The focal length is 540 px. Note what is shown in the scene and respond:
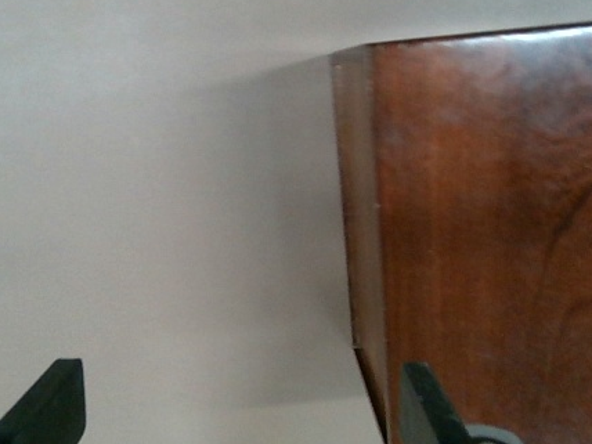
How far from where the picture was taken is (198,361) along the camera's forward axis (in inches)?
25.78

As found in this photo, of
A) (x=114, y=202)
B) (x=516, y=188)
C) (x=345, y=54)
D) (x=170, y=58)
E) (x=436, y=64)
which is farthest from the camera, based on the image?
(x=114, y=202)

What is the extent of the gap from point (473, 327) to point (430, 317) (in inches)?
1.35

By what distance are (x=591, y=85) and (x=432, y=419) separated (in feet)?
1.10

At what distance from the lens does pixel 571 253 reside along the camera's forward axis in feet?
1.33

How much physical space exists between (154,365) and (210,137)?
0.940 ft

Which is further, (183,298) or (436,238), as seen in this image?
(183,298)

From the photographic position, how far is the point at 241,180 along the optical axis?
1.960 feet

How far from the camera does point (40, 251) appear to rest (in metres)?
0.61

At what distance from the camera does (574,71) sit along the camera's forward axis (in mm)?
370

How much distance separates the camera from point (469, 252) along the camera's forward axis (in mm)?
402

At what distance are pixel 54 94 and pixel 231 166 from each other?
207 millimetres

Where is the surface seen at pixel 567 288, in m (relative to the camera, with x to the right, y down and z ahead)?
(0.205, 0.050, 0.414)

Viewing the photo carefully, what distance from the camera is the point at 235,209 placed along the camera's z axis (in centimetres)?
60.6

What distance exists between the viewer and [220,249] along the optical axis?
61.8 cm

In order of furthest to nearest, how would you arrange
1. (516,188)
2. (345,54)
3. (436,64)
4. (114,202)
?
1. (114,202)
2. (345,54)
3. (516,188)
4. (436,64)

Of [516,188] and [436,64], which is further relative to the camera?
[516,188]

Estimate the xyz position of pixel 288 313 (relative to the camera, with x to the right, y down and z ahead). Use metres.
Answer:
(-0.010, 0.107, 0.644)

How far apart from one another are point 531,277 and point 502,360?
70 mm

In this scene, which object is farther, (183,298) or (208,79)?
(183,298)

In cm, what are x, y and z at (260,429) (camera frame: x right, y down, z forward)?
(-4.5, 25.8, 68.4)

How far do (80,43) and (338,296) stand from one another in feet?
1.32

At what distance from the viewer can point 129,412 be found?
0.67 metres
